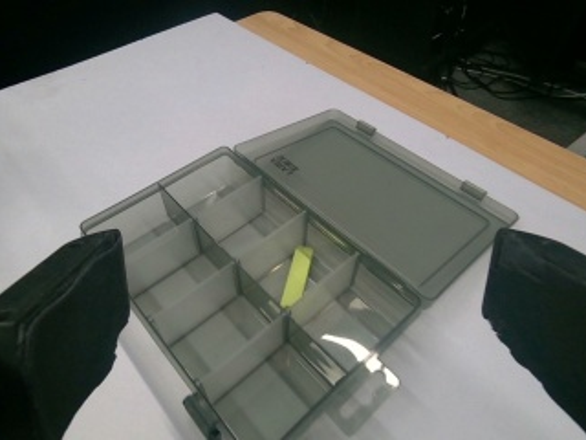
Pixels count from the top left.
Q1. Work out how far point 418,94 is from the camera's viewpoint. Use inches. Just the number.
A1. 19.0

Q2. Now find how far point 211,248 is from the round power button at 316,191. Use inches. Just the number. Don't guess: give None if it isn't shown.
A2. None

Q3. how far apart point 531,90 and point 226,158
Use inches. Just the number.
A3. 67.5

